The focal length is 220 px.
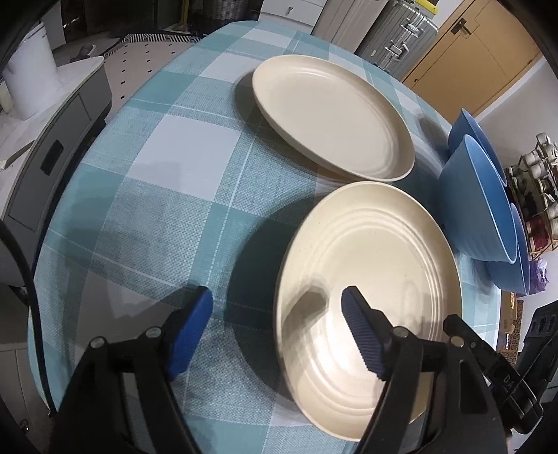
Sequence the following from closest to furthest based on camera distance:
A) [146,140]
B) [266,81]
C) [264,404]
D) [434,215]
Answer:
[264,404] → [146,140] → [266,81] → [434,215]

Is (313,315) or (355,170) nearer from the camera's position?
(313,315)

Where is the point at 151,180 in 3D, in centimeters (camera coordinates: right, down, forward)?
(-9.3, -3.8, 13.6)

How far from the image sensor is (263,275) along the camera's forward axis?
140 mm

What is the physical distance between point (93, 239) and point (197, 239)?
0.270 ft

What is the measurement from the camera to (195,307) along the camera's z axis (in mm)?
89

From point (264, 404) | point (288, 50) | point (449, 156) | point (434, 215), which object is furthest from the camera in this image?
point (449, 156)

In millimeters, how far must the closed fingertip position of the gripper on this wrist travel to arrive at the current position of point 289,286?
12

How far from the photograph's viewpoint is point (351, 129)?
0.210 metres

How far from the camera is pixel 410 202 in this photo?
0.165m

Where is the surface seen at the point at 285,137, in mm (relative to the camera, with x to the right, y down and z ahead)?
(7, -72, 152)

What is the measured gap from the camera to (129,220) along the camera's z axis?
0.124 metres

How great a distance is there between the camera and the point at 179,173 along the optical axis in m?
0.144

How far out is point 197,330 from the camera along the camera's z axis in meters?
0.087

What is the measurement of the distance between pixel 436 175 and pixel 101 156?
1.342ft

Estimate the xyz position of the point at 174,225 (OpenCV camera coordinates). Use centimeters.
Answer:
(-6.9, -0.4, 13.3)

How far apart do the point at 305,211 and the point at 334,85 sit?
7.83 inches

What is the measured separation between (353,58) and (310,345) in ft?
1.598

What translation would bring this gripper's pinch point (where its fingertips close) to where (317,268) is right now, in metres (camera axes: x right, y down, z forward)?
(0.027, -0.011, 0.007)

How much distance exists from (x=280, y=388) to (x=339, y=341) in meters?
0.052

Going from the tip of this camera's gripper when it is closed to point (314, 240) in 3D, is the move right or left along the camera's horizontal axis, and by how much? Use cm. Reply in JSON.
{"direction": "right", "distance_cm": 2.5}

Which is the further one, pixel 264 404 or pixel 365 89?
pixel 365 89

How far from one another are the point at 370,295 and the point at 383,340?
0.083 m

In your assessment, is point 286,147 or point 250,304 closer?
point 250,304

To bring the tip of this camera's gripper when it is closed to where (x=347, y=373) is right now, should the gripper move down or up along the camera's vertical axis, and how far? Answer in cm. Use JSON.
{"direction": "down", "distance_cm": 6.2}

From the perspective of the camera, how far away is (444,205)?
18.8 centimetres

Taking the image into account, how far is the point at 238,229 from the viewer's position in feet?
0.473
